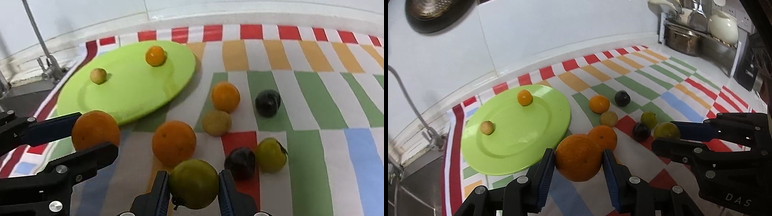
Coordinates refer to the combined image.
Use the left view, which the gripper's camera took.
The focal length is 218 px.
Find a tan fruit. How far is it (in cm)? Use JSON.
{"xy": [216, 122], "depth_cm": 20.9}
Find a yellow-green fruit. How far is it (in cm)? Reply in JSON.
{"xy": [270, 154], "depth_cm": 16.9}
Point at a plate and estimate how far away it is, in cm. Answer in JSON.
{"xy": [134, 91], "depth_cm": 29.4}
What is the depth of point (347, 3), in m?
0.322
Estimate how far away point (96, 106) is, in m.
0.282
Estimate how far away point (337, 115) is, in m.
0.211
